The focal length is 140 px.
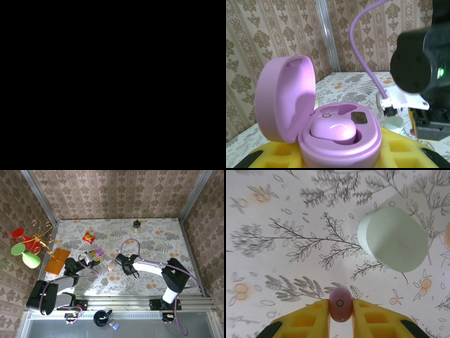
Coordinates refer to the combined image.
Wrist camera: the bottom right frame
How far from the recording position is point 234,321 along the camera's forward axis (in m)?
0.11

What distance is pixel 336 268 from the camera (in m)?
0.12

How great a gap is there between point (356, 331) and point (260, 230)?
9.4 cm

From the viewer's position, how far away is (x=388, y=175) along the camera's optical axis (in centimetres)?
11.6

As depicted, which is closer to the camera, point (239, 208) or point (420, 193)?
point (239, 208)

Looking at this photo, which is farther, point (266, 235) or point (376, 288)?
point (376, 288)

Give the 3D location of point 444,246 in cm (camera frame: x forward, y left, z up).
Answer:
(14.5, -11.3, 0.8)

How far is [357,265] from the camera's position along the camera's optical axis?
12.5 centimetres

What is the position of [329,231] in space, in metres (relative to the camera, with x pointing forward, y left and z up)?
(0.114, 0.008, 0.018)

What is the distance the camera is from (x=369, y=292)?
5.26 inches

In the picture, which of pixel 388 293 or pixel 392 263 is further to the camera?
pixel 388 293

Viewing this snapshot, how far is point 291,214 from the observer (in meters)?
0.10

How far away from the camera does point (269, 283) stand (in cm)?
11.0

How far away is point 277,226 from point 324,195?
0.04m

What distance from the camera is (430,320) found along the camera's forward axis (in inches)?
6.35

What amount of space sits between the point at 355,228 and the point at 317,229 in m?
0.03

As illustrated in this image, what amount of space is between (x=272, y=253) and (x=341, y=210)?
0.06 meters

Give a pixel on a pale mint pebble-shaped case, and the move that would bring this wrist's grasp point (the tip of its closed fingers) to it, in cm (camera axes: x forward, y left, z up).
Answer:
(394, 238), offset (0.6, -3.9, 4.7)
